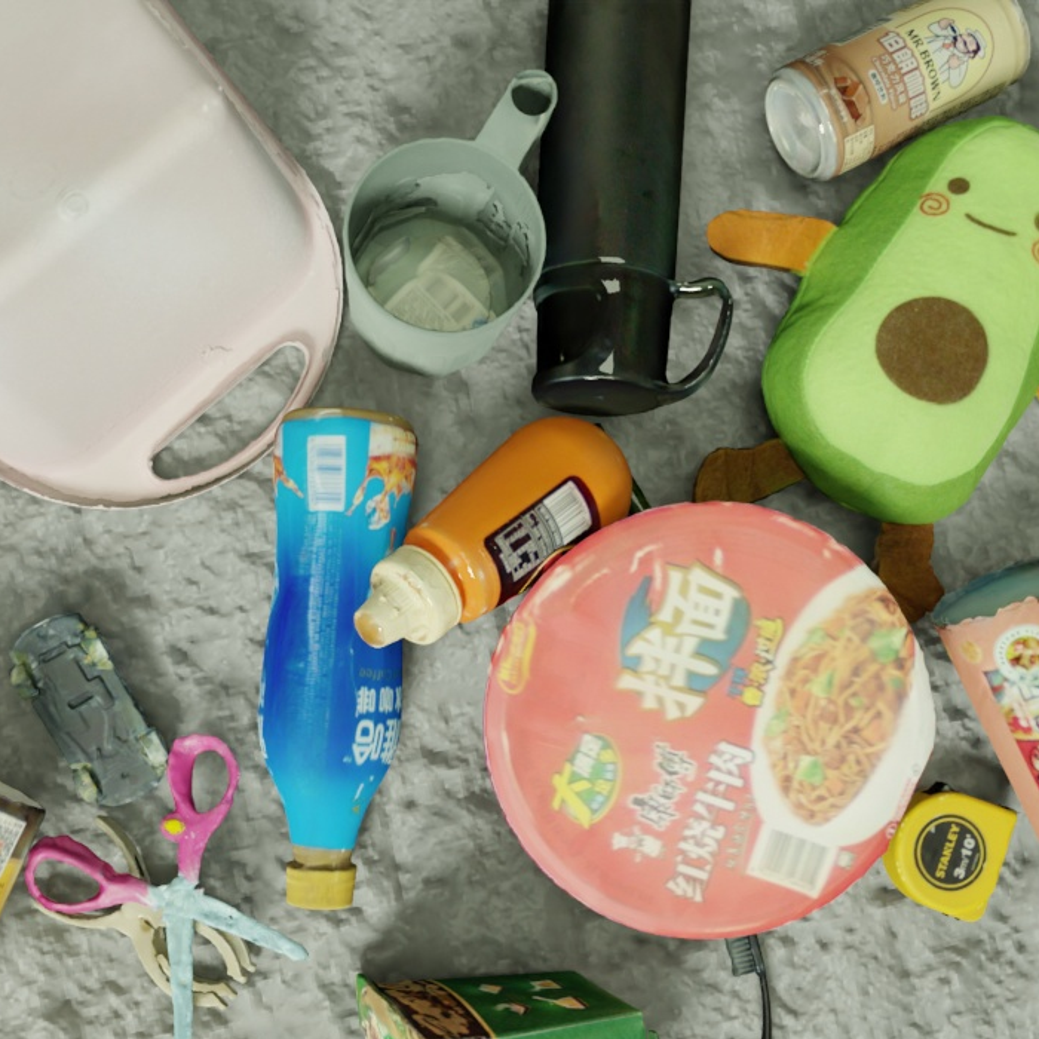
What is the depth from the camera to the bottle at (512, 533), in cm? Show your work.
Edge pixels: (356, 631), (616, 443)
Actual size across the line of sight: about 14.0 cm
Size in the image = sqrt((616 - 356)^2 + (631 - 443)^2) = 321 px
Focal length: about 1360 px
Distance = focal length * actual size / size in the image = 1360 * 14.0 / 321 = 59.3 cm
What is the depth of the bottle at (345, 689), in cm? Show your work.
Edge pixels: (348, 409), (320, 910)
Actual size across the line of sight: about 22.5 cm
Size in the image = sqrt((348 - 320)^2 + (910 - 409)^2) = 502 px
Distance = focal length * actual size / size in the image = 1360 * 22.5 / 502 = 61.0 cm
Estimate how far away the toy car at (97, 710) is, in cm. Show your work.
Edge pixels: (34, 624), (139, 798)
Actual size across the line of sight: about 9.1 cm
Size in the image = sqrt((139 - 34)^2 + (798 - 624)^2) = 203 px
Distance = focal length * actual size / size in the image = 1360 * 9.1 / 203 = 61.0 cm
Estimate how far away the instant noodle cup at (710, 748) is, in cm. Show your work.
Edge pixels: (484, 719), (935, 719)
Actual size across the line of sight: about 20.3 cm
Size in the image = 935 - 484 = 451 px
Distance = focal length * actual size / size in the image = 1360 * 20.3 / 451 = 61.2 cm
